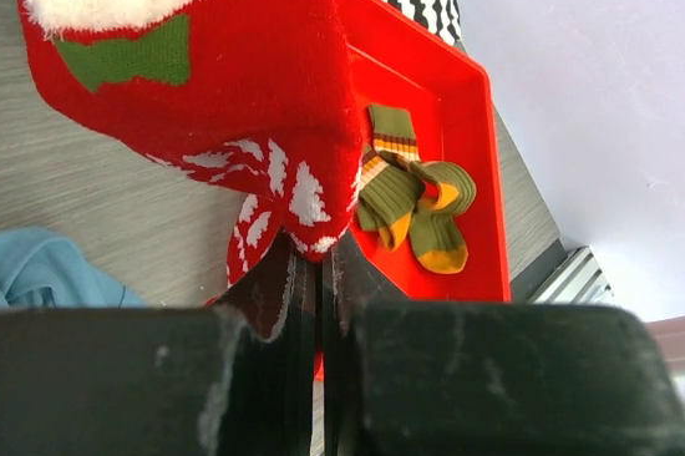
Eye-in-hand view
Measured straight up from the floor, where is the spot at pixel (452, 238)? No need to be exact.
2 centimetres.
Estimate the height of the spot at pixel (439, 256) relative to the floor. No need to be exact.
2 centimetres.
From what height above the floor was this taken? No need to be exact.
40 centimetres.
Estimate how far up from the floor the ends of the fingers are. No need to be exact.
28 centimetres.
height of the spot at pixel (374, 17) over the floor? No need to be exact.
6 centimetres.
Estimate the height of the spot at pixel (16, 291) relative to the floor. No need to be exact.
4 centimetres.
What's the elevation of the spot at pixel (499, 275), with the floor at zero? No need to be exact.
8 centimetres.
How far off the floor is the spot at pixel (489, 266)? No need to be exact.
6 centimetres.
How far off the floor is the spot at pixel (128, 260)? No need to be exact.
0 centimetres.
